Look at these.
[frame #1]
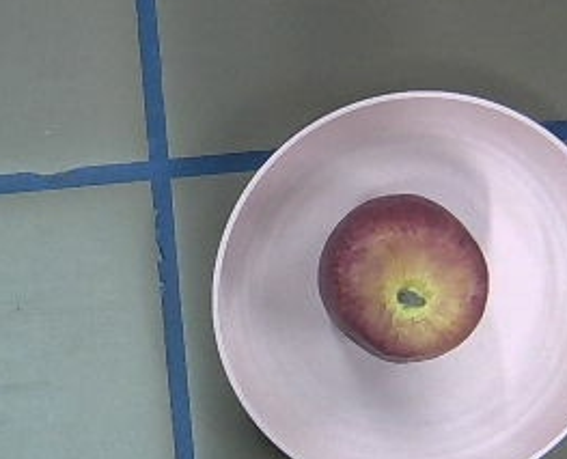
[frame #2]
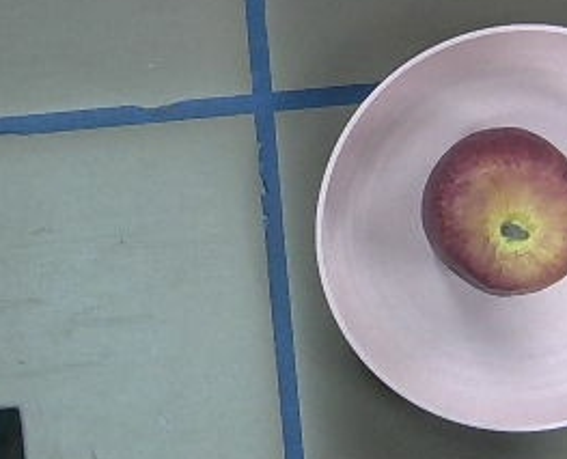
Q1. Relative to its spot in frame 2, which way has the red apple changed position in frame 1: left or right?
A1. left

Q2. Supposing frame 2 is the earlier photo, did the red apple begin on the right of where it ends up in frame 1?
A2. yes

